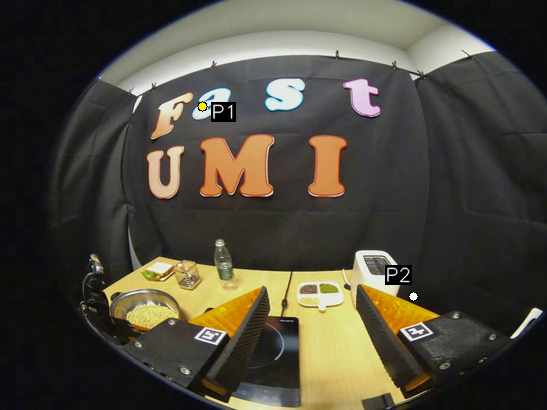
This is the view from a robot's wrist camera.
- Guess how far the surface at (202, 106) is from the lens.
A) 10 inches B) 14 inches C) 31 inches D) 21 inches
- C
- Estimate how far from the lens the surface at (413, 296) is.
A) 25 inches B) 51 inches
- A
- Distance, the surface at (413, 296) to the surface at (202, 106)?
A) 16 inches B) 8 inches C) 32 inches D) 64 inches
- D
